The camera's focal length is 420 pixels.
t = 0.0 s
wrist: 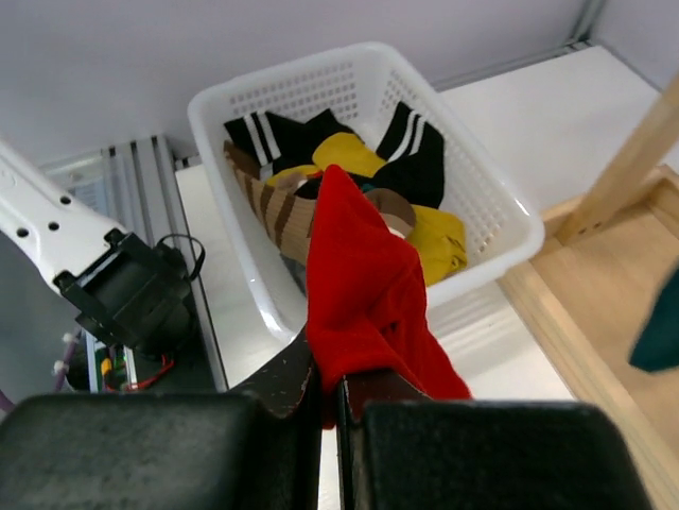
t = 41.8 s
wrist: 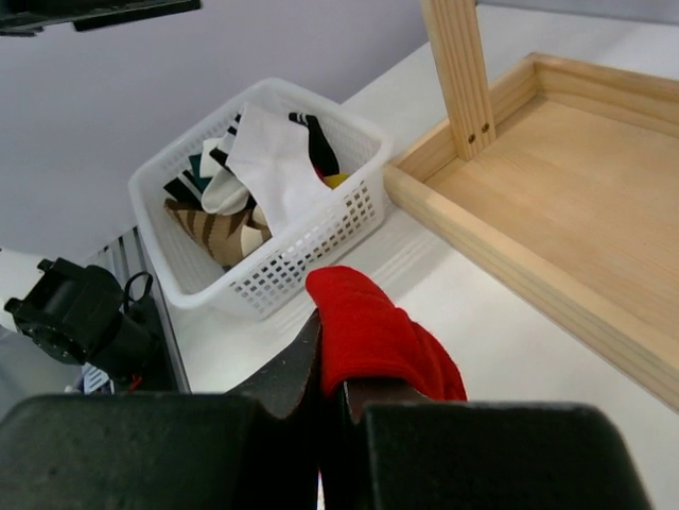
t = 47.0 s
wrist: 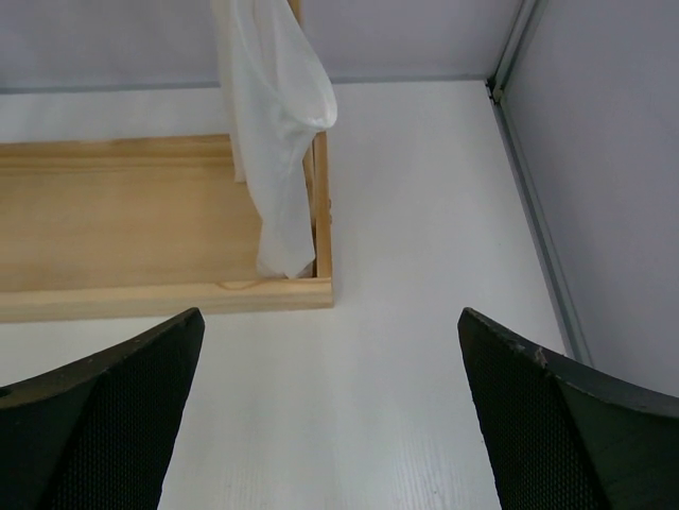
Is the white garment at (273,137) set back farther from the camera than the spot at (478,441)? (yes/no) no
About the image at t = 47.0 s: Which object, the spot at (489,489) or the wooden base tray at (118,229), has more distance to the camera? wooden base tray at (118,229)
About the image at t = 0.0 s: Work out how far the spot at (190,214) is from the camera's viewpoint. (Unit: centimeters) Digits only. 52.2
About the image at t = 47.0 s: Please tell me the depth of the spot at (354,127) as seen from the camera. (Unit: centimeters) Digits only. 62.9
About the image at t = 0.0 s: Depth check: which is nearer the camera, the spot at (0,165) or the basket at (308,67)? spot at (0,165)
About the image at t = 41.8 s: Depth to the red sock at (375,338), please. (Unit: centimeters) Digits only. 9.6
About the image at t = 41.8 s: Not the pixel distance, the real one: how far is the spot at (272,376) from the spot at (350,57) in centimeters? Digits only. 76.3
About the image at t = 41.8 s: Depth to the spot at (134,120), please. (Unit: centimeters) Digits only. 63.9
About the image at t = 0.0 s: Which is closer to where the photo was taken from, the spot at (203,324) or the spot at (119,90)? spot at (203,324)
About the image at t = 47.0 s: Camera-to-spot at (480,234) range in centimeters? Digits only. 53.8
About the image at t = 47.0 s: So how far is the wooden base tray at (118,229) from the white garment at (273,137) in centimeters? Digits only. 39.0
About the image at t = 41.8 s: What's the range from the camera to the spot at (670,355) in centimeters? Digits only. 24.0
